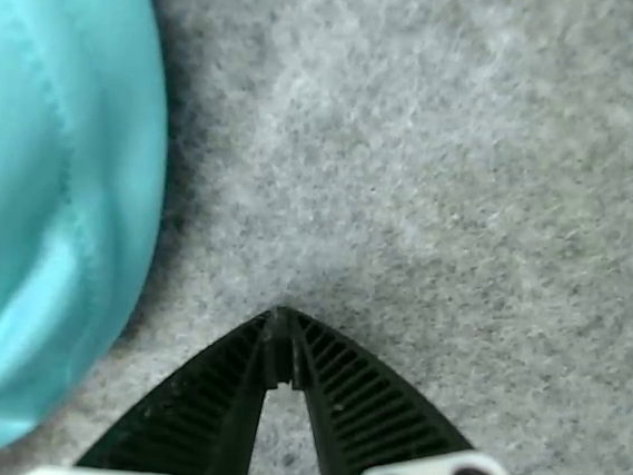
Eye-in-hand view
How far is the teal shirt at (x=42, y=181) from me, looking through this camera?
[a] 2.6 in
[b] 1.5 in
[a] 2.6 in
Depth estimate for point (x=432, y=458), please.
[a] 3.1 in
[b] 5.3 in
[a] 3.1 in
Guess how far point (x=184, y=415) is from the lens.
[a] 1.8 in
[b] 3.5 in
[b] 3.5 in
Camera-to-point (x=138, y=370) range?
[a] 4.5 in
[b] 3.0 in
[c] 10.2 in
[d] 6.8 in
[a] 4.5 in
I want the one farther from the camera, point (x=435, y=345) or point (x=106, y=169).
[a] point (x=106, y=169)
[b] point (x=435, y=345)
[b] point (x=435, y=345)
